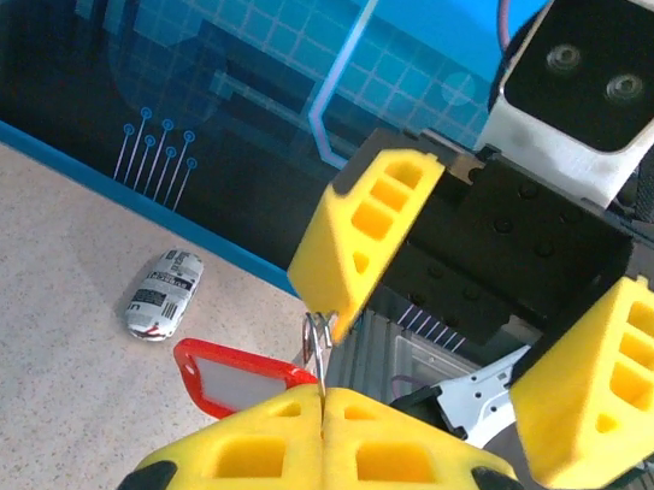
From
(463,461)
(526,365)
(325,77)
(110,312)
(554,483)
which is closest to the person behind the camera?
(463,461)

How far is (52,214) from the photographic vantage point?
62.7cm

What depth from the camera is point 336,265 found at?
0.119 meters

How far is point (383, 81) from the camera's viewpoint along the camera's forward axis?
62.7 centimetres

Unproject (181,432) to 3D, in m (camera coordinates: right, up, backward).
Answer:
(-0.151, -0.195, -0.481)

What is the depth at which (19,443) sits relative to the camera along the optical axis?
403 millimetres

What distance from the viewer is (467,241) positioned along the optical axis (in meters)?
0.175

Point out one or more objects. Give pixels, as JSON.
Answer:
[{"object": "keyring", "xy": [316, 337]}]

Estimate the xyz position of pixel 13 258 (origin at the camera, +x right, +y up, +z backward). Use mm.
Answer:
(-374, -16, -546)

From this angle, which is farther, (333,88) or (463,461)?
(333,88)

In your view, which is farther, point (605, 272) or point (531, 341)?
point (531, 341)

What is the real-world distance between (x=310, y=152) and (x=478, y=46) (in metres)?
0.264

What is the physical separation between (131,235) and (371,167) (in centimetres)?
60.8

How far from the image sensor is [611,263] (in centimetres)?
15.3

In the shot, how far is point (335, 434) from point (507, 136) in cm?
13.5

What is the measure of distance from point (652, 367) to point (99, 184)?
0.778 metres

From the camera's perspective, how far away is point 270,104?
66.5 centimetres

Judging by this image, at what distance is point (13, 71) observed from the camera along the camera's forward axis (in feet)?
2.303
